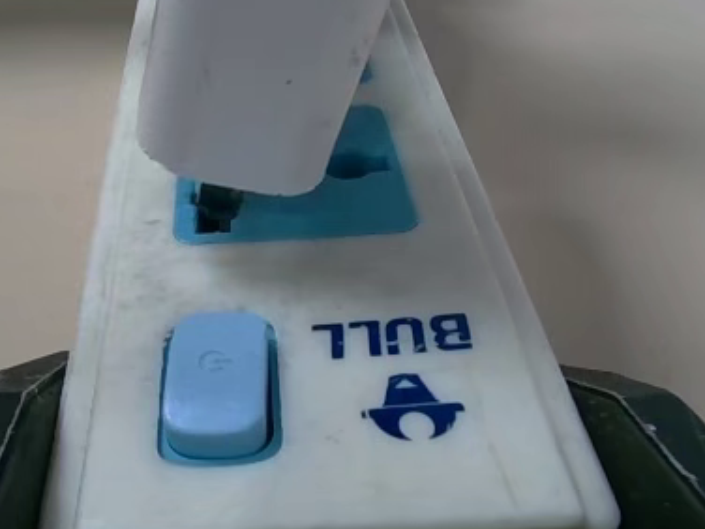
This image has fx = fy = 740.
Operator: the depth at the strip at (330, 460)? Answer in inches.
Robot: 2.8 inches.
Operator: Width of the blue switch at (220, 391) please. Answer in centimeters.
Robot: 1.2 centimeters.
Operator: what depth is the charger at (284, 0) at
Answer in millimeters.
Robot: 69 millimeters.
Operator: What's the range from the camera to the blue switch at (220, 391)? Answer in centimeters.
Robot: 7.4 centimeters.
